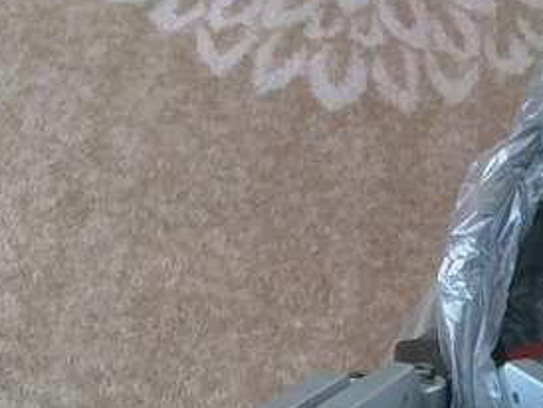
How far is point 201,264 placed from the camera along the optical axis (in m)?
0.480

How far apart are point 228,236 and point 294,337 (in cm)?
7.6

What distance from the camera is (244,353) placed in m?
0.453

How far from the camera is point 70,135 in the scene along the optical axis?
52.7 centimetres

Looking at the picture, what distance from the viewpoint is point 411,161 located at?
0.511 meters

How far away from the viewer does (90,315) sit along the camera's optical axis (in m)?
0.467

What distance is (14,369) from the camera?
453 millimetres

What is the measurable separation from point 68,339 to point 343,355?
15.3 cm

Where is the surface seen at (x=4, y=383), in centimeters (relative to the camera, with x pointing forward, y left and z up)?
(44.9, 14.0, -9.6)

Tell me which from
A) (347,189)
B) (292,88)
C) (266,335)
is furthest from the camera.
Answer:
(292,88)

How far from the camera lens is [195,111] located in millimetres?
534

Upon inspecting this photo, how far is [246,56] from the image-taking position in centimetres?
55.6

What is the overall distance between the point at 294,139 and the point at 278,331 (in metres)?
0.133

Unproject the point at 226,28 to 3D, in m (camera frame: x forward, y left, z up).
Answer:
(0.569, 0.031, 0.126)

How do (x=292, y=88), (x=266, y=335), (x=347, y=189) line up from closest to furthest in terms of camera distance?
(x=266, y=335) < (x=347, y=189) < (x=292, y=88)

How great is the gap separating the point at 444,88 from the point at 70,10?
271 millimetres

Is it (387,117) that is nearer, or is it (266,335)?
(266,335)

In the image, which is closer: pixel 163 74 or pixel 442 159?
pixel 442 159

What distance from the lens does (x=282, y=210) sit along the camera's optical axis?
19.54 inches

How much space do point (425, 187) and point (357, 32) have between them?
136 mm

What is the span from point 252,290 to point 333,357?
6.3cm

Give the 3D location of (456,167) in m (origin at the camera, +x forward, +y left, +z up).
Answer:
(0.510, -0.124, 0.024)

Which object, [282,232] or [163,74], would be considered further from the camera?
[163,74]
